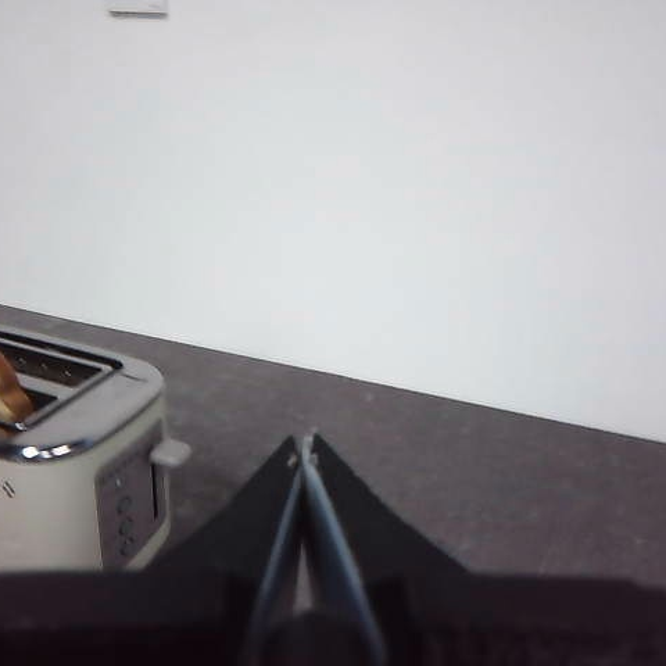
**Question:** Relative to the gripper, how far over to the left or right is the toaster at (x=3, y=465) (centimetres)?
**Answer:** left: 20.2

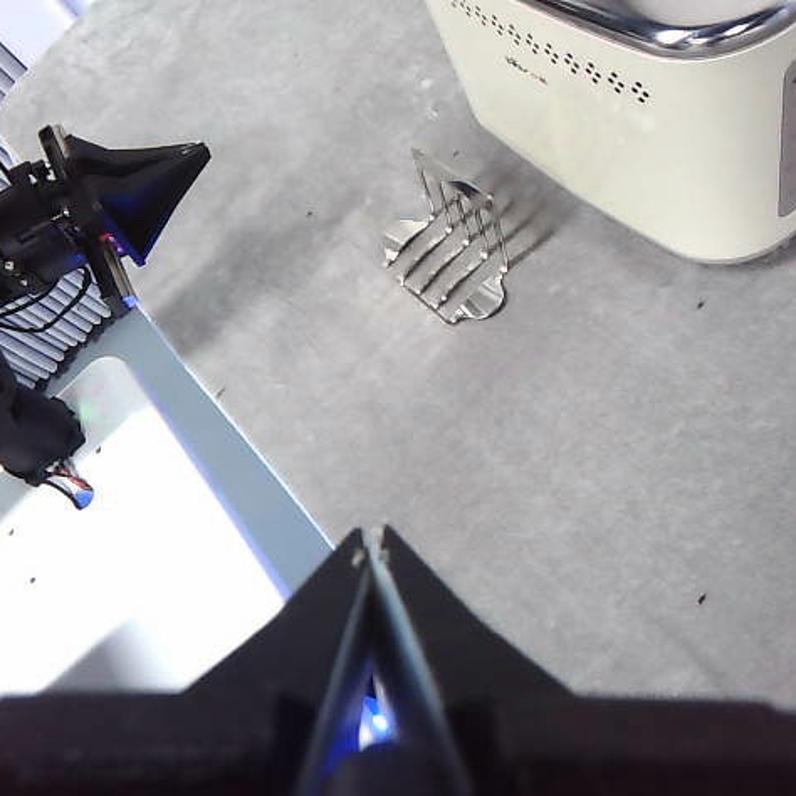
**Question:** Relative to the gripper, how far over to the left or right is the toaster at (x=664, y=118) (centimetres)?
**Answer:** right: 12.7

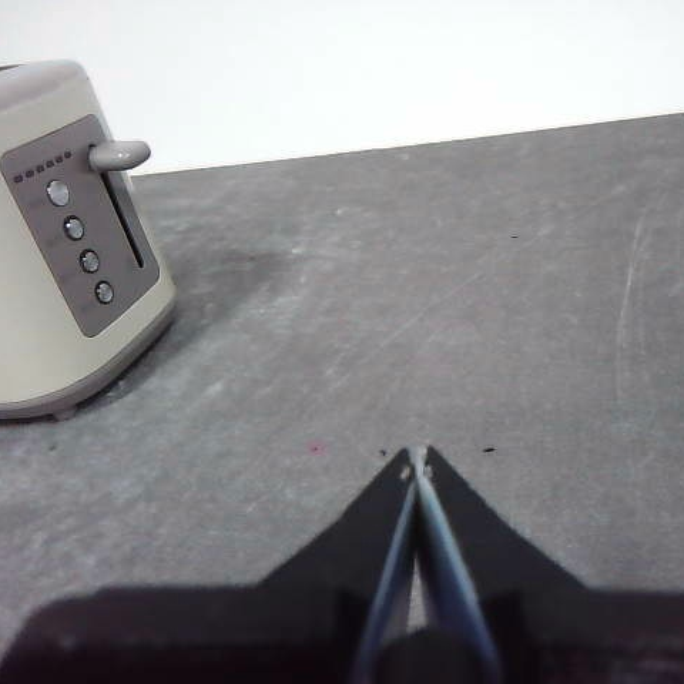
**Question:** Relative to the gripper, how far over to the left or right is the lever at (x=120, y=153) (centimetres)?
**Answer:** left: 16.8

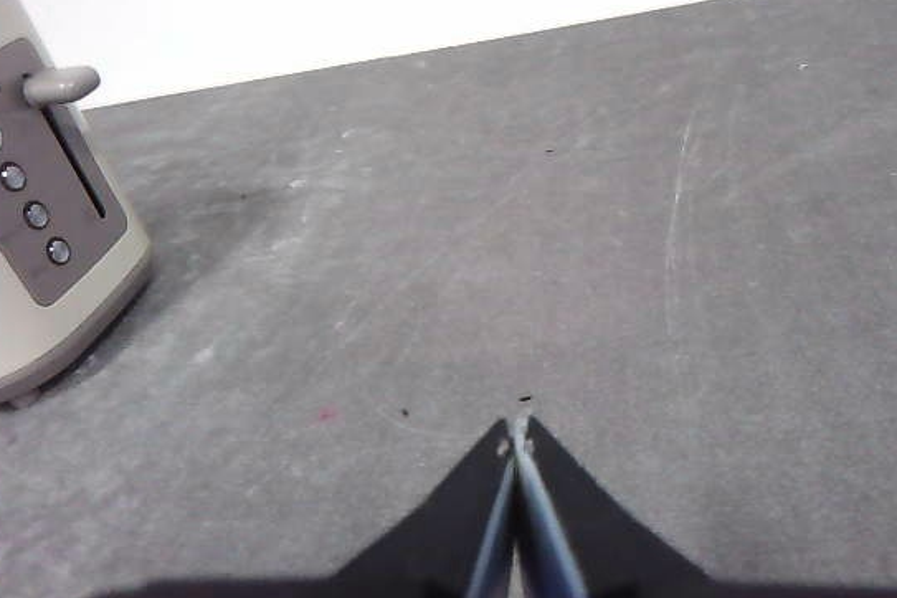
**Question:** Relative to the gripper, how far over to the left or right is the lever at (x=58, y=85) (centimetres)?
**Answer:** left: 21.5

